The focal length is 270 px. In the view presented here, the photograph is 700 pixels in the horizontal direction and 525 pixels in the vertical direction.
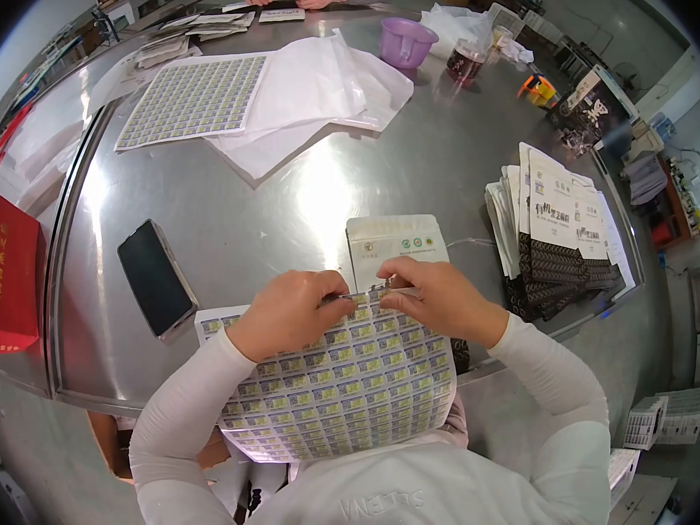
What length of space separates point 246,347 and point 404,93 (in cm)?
52.8

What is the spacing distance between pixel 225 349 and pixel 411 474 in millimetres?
219

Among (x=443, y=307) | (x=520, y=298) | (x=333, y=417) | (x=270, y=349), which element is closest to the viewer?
(x=270, y=349)

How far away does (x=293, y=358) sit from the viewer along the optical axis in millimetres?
280

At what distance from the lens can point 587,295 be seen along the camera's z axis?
1.252ft

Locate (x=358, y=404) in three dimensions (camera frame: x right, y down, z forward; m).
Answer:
(0.010, 0.160, 0.275)

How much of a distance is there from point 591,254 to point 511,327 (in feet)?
1.279

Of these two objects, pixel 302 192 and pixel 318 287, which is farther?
pixel 302 192

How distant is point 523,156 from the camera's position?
13.66 inches

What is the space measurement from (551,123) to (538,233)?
1.783 feet

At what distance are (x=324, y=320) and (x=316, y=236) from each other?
0.136m

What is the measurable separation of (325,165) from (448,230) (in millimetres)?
209

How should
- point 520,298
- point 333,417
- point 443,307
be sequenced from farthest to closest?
point 520,298 → point 333,417 → point 443,307

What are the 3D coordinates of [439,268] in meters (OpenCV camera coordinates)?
(0.087, 0.005, 0.253)

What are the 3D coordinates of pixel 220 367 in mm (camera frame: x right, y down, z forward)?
(-111, 90, 201)

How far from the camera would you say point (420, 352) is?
296 millimetres

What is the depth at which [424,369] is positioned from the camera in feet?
0.959

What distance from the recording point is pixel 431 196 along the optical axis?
0.405 meters

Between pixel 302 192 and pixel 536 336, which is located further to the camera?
pixel 302 192

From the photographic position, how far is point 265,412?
0.839ft

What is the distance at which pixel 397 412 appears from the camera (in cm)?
29.1

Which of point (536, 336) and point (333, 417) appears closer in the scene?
point (536, 336)

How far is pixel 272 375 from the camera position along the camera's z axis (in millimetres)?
271
